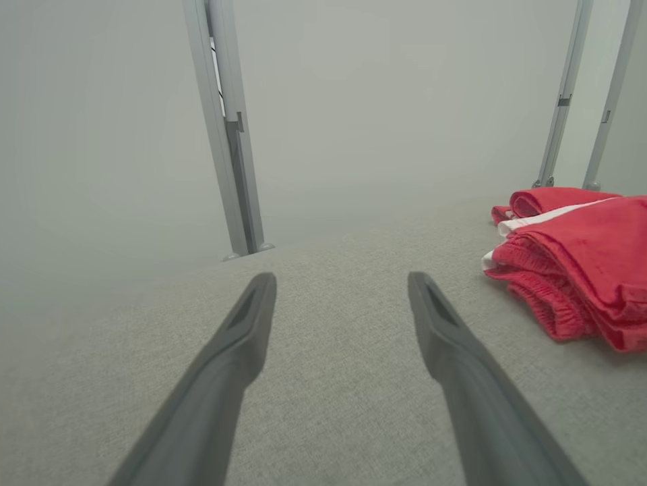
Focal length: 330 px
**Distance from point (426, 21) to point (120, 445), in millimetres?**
Around 838 millimeters

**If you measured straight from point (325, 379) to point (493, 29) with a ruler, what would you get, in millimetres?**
Around 917 millimeters

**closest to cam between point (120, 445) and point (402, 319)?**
Point (120, 445)

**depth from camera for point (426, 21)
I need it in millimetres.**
Around 693 millimeters

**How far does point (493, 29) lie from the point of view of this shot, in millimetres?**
Around 770 millimeters

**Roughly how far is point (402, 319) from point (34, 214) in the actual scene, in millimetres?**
Around 567 millimeters

